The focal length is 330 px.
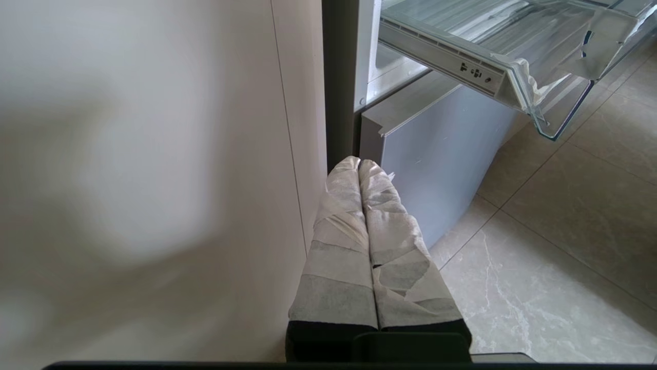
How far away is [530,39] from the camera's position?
0.665 metres

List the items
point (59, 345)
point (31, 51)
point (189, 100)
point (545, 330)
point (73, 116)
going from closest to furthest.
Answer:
1. point (31, 51)
2. point (73, 116)
3. point (189, 100)
4. point (59, 345)
5. point (545, 330)

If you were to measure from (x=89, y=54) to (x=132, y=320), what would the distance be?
0.375 m

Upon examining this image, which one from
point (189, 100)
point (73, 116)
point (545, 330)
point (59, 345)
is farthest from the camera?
point (545, 330)

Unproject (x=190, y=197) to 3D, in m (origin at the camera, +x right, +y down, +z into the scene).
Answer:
(-0.170, 0.012, 0.415)

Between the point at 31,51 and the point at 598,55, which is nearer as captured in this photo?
the point at 31,51

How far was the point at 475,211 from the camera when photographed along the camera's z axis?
1363 millimetres

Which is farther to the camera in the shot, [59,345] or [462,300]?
[462,300]

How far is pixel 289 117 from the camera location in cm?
45.0

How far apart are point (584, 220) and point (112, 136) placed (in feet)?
5.254

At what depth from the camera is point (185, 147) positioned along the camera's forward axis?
0.367 meters

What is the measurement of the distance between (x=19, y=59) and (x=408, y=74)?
0.481 m

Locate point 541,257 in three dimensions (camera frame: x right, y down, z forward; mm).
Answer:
(792, 257, 1242)

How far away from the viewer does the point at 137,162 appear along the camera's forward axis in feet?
1.110

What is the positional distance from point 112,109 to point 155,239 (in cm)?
18.4

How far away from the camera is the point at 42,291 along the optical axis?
351 mm

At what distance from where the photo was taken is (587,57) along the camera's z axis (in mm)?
315

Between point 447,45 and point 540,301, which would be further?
point 540,301

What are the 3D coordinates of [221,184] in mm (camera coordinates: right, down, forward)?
(-138, -5, 437)

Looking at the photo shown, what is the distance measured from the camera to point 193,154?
1.243ft

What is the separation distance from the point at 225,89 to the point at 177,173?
4.34 inches

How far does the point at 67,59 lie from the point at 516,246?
4.589ft

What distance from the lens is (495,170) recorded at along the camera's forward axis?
4.870 ft
